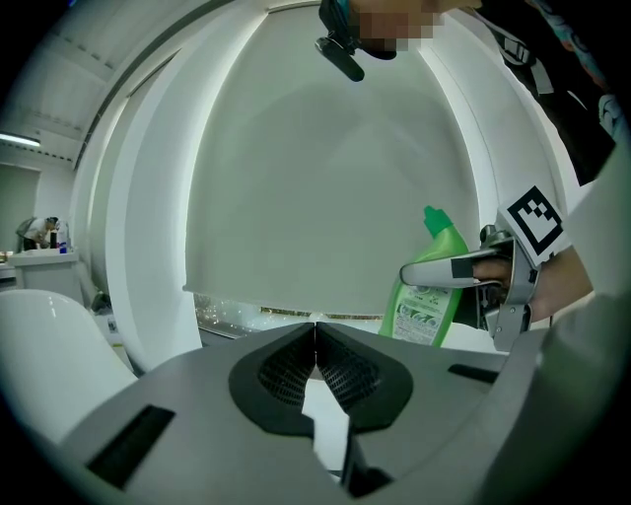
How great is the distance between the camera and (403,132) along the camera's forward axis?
0.950 ft

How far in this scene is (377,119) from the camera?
29.8cm

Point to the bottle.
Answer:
(426, 296)

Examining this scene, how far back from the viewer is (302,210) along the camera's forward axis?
12.76 inches

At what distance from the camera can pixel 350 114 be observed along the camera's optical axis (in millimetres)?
308

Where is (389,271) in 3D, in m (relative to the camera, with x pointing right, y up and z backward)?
(0.158, -0.046, -0.302)

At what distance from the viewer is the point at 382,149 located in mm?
299

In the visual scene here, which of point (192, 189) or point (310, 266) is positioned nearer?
point (310, 266)

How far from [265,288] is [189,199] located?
1.233ft

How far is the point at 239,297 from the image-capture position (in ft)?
1.12

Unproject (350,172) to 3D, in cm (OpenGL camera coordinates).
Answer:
(7.6, 17.7, -30.9)

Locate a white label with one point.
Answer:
[419, 320]

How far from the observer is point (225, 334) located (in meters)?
0.56

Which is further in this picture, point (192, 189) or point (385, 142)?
point (192, 189)

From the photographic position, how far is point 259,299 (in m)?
0.34

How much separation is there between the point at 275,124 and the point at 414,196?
0.41 metres

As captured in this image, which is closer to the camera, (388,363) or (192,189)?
(388,363)

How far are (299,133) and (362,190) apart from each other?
0.23 m

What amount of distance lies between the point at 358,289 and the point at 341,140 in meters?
0.35
